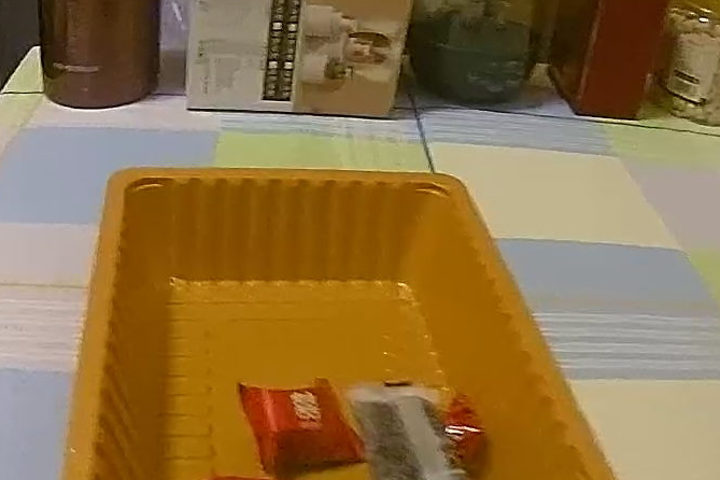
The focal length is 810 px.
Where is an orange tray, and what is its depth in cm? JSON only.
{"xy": [226, 280], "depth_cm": 48.6}
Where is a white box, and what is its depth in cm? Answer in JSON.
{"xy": [298, 22], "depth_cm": 63.6}
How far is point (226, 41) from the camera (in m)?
0.635
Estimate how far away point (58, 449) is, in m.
0.367
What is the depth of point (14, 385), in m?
0.393
